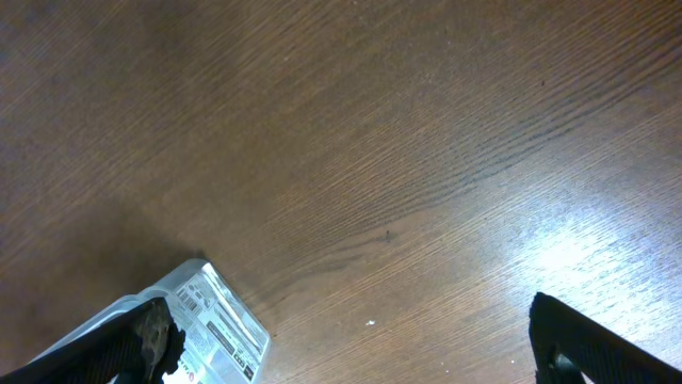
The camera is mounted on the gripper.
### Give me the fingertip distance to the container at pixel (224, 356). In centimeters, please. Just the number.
19.9

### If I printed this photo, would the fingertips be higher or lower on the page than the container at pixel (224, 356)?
higher

